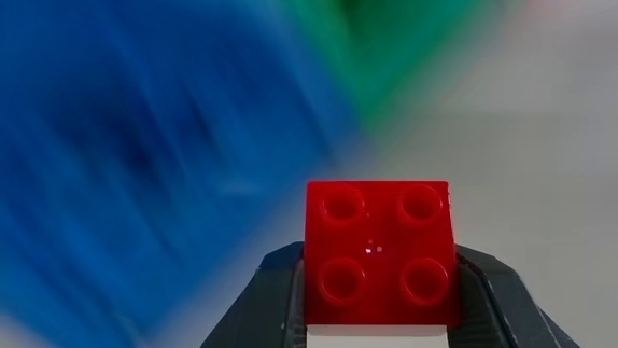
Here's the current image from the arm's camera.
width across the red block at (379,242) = 3.2 cm
